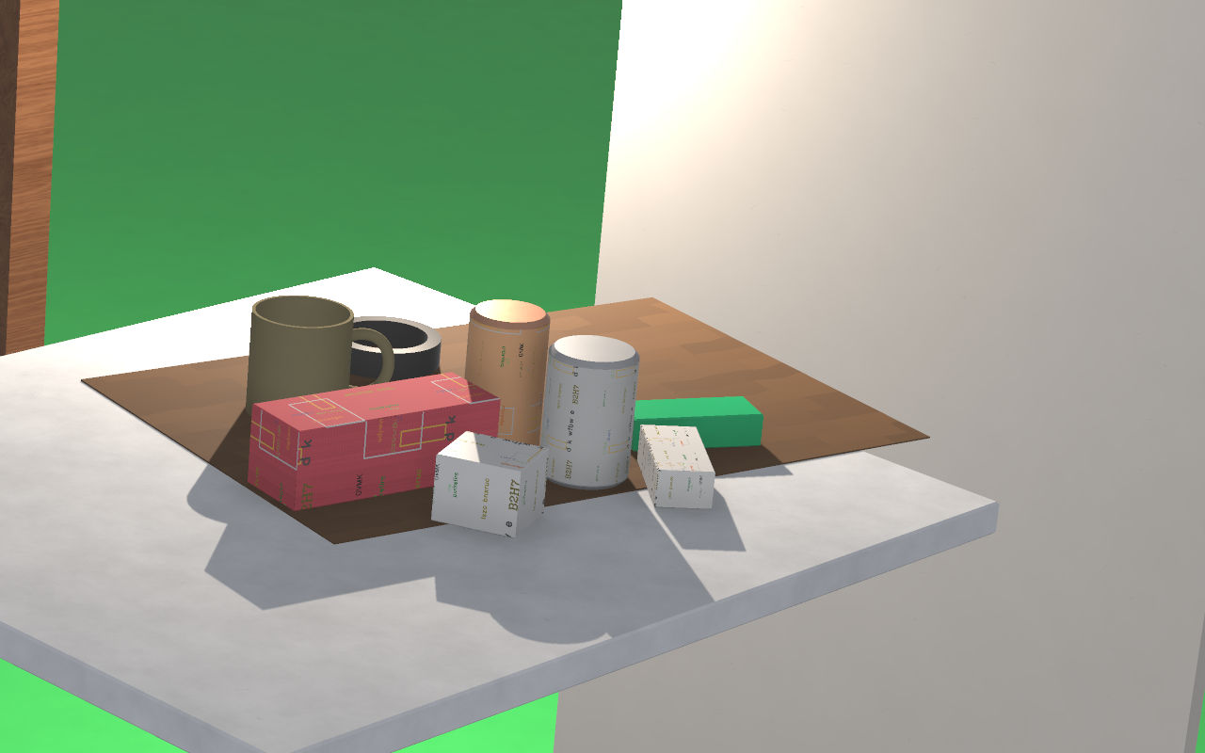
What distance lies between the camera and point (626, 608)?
2.971 meters

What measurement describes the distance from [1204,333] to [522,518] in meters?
0.739

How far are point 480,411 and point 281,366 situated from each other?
18.8 centimetres

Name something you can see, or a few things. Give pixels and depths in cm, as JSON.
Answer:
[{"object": "box", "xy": [490, 484], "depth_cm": 307.5}, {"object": "can", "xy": [510, 362], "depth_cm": 320.5}]

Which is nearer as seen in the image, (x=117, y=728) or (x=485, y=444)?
(x=485, y=444)

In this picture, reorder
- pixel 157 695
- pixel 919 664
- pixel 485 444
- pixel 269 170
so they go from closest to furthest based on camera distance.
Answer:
pixel 157 695, pixel 485 444, pixel 919 664, pixel 269 170

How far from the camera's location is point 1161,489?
3.561 m

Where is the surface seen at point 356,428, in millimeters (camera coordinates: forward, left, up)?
(3105, 194, -41)

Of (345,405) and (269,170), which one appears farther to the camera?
(269,170)

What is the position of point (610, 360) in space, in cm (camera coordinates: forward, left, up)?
(316.6, -0.6, 1.2)

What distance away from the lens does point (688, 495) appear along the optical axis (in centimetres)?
317.2

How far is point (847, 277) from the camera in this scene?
12.333ft

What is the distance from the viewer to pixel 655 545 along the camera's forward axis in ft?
10.165

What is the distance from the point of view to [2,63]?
444.3 centimetres

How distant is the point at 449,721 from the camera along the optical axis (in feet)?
9.170

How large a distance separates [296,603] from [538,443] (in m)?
0.394

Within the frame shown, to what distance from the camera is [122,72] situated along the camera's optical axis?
6844 millimetres

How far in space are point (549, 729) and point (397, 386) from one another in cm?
127.6
